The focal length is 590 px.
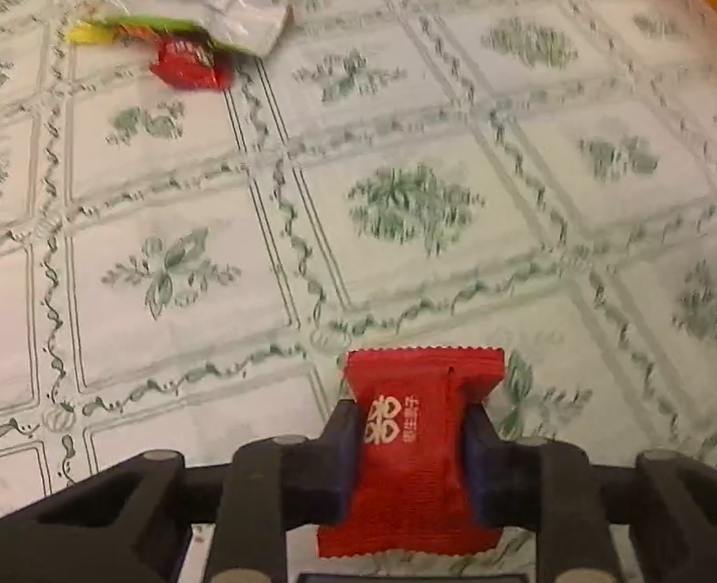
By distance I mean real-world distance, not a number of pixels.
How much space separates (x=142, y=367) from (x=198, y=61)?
151mm

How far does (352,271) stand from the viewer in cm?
22.4

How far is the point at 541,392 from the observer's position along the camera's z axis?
0.651ft

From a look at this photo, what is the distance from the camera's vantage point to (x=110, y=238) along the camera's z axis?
0.231 metres

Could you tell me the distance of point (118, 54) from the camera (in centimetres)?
29.4

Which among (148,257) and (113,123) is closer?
(148,257)

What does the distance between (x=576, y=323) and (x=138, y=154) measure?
203 millimetres

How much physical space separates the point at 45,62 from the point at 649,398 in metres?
0.351

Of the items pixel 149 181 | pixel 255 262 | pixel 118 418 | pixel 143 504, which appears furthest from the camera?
pixel 149 181

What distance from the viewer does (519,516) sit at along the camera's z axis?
0.315 feet

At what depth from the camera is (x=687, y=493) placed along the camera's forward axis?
0.076 meters

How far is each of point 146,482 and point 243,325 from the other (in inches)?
4.97

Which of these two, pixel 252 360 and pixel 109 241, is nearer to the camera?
pixel 252 360

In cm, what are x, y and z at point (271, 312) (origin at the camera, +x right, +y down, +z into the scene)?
(-3.2, 0.8, 21.5)

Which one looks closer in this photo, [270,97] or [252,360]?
[252,360]

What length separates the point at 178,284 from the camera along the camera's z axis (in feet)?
0.722

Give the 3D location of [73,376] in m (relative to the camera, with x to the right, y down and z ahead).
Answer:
(-0.106, 0.032, 0.200)

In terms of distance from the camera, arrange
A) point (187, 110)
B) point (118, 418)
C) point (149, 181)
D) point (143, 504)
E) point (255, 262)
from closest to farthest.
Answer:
point (143, 504) < point (118, 418) < point (255, 262) < point (149, 181) < point (187, 110)

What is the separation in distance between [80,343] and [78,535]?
15.6 cm

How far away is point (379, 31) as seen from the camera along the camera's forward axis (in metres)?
0.301

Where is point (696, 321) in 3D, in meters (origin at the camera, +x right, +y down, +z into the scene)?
(0.136, 0.013, 0.211)

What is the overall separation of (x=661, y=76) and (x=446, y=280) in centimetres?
19.4

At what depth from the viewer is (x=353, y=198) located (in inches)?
9.51
